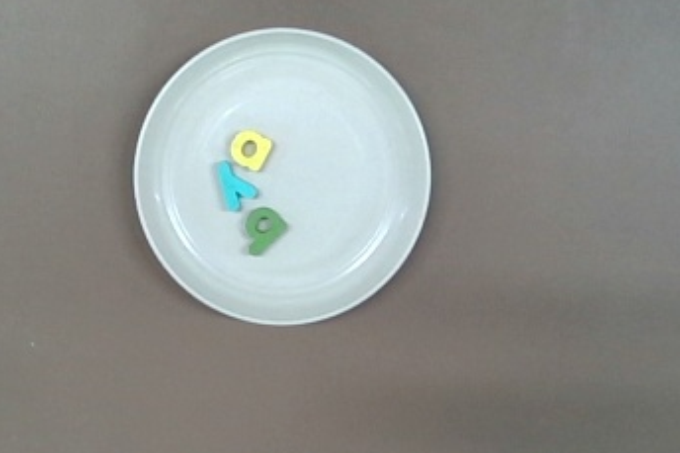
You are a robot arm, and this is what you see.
Planning a pinch grasp on the plate: how wide is it?
19.7 centimeters

How much distance separates the camera from the plate?
53.0 centimeters

